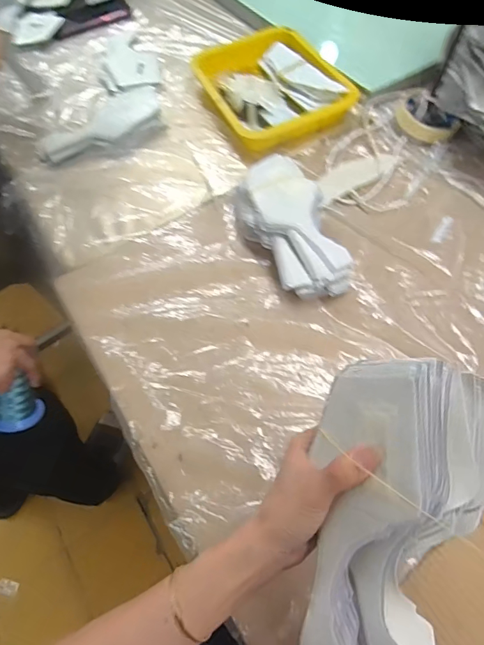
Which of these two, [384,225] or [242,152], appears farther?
[242,152]

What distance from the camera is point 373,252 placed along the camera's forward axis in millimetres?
554

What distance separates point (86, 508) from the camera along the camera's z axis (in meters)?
1.114

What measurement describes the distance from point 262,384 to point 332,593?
226mm

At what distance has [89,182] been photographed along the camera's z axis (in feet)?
2.083

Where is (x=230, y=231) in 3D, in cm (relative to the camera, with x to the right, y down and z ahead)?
(-1.5, -12.3, 58.6)

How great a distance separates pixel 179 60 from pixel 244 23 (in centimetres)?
20.5

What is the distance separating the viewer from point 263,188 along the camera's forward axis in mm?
543

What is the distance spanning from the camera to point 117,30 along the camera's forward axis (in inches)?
32.80

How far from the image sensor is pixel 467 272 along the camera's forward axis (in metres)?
0.523

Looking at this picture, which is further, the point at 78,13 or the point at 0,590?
the point at 0,590

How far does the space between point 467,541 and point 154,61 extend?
834mm

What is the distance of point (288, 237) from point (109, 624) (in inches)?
16.00

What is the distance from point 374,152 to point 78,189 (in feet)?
1.424

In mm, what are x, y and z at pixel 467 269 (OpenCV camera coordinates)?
(272, -64, 525)

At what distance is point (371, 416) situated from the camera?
0.904ft

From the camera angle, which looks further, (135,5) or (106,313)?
(135,5)

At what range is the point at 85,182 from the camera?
63.7 centimetres

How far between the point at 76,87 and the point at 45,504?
96.4 centimetres

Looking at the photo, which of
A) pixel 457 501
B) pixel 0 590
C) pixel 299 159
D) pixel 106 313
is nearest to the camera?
pixel 457 501

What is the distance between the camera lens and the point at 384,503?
26.2cm

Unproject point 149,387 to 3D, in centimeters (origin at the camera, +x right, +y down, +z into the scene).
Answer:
(-10.2, 7.2, 48.1)

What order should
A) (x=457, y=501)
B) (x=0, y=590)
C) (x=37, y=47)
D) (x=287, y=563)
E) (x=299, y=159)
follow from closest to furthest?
1. (x=457, y=501)
2. (x=287, y=563)
3. (x=299, y=159)
4. (x=37, y=47)
5. (x=0, y=590)
